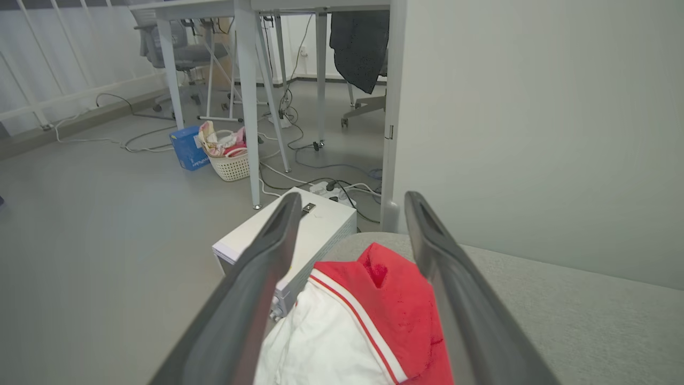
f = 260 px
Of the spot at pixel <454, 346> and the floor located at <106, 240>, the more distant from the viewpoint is the floor located at <106, 240>.
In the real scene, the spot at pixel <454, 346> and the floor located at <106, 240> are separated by 1310 mm, point to point.
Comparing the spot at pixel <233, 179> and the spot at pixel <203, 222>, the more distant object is the spot at pixel <233, 179>.
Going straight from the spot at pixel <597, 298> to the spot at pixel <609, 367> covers 96 mm.
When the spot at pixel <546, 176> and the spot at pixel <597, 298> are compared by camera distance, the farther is the spot at pixel <546, 176>.
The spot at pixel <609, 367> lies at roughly 242 mm from the camera.
